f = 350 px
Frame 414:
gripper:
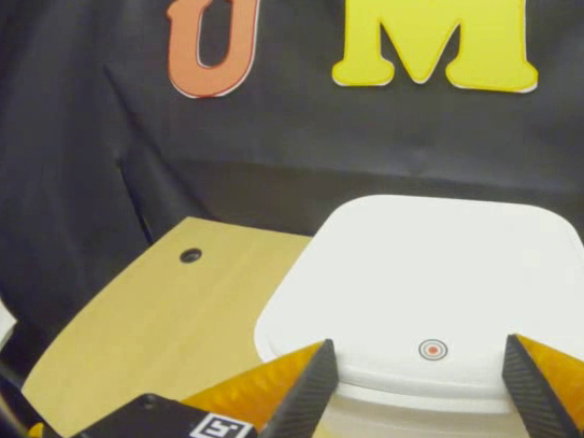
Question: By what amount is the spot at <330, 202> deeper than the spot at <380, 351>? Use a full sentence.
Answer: The front-to-back separation from the spot at <380, 351> back to the spot at <330, 202> is 54.0 cm.

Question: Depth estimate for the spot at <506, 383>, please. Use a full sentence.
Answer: Relative to the camera, the spot at <506, 383> sits at a depth of 11.9 cm.

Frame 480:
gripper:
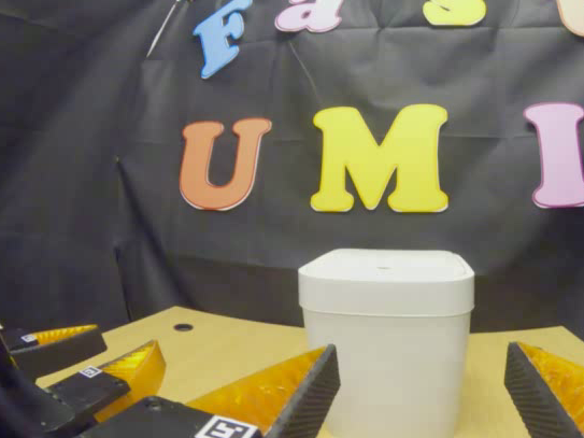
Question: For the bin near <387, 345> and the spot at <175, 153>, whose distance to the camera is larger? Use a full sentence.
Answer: Of the bin near <387, 345> and the spot at <175, 153>, the more distant from the viewpoint is the spot at <175, 153>.

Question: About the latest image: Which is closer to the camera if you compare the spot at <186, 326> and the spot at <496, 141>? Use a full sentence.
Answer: Of the spot at <186, 326> and the spot at <496, 141>, the camera is closer to the spot at <496, 141>.

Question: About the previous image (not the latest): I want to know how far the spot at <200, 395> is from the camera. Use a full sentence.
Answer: Along the camera's viewing axis, the spot at <200, 395> is 10.7 cm out.

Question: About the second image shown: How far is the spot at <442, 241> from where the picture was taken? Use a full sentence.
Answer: Relative to the camera, the spot at <442, 241> sits at a depth of 76.7 cm.

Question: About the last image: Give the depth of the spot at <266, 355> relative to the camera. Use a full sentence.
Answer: From the look of it, the spot at <266, 355> is 74.5 cm from the camera.

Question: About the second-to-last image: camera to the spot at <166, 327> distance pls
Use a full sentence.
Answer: The spot at <166, 327> has a depth from the camera of 60.9 cm.

